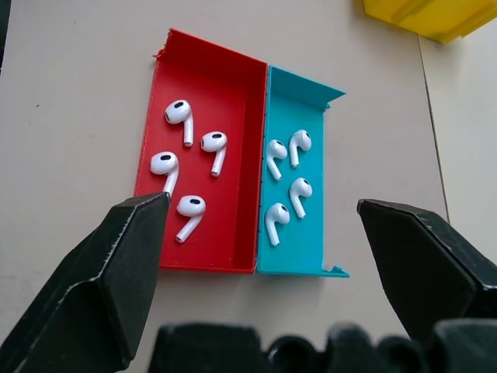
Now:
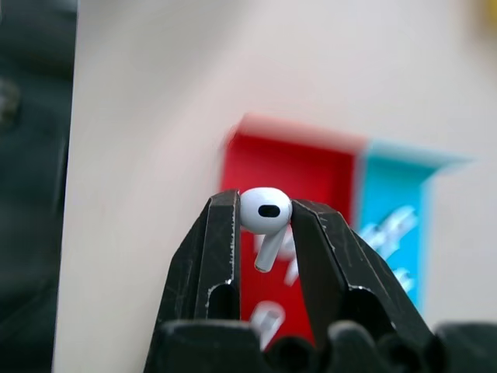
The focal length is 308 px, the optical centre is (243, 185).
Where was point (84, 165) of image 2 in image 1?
[22, 68]
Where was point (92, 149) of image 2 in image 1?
[30, 56]
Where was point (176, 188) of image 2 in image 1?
[109, 98]
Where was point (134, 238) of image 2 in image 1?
[68, 134]
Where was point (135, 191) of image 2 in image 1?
[71, 96]
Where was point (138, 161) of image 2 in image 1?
[75, 72]
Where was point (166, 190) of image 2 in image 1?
[100, 99]
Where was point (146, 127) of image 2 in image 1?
[83, 47]
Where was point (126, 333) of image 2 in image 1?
[56, 217]
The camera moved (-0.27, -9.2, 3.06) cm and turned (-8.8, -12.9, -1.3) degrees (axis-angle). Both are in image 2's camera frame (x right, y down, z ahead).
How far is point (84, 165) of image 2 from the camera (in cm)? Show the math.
Same point in image 1: (22, 68)
Lens distortion: small
With the camera's turn undone = (22, 68) rotated by (8.8, 12.9, 1.3) degrees = (106, 25)
Parallax in y = 25 − 165 = -140 px
Pixels from centre = 25 − 185 = -160 px
Depth = (focal length × move down − pixels from centre × move ahead) / parallax = (308 × (-9.2) − (-160) × 3.06) / (-140) = (-2833.6 − (-489.6)) / (-140) = -2344 / (-140) = 16.7 cm
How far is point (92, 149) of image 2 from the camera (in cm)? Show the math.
Same point in image 1: (30, 56)
Lens distortion: small
With the camera's turn undone = (30, 56) rotated by (8.8, 12.9, 1.3) degrees = (112, 12)
Parallax in y = 12 − 149 = -137 px
Pixels from centre = 12 − 185 = -173 px
Depth = (focal length × move down − pixels from centre × move ahead) / parallax = (308 × (-9.2) − (-173) × 3.06) / (-137) = (-2833.6 − (-529.38)) / (-137) = -2304.22 / (-137) = 16.8 cm
